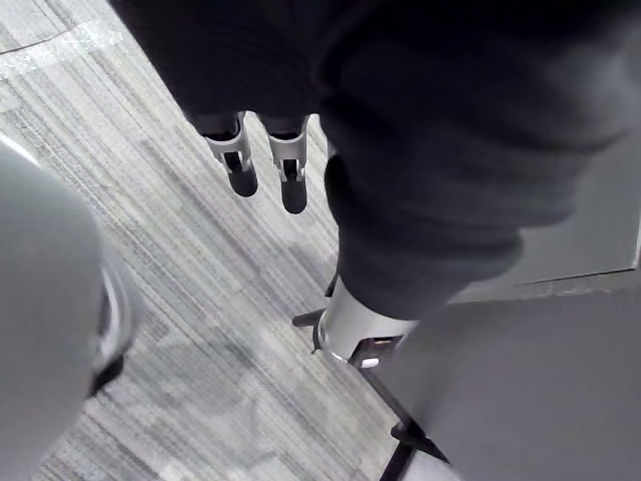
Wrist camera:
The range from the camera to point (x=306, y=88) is 3.2 in.
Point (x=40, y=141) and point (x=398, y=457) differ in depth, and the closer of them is point (x=40, y=141).
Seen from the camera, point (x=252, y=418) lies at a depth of 23.2 in.
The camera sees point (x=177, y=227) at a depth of 22.9 in.
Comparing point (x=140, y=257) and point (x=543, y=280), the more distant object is point (x=140, y=257).
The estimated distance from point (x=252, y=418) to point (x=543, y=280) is 22.1 in.
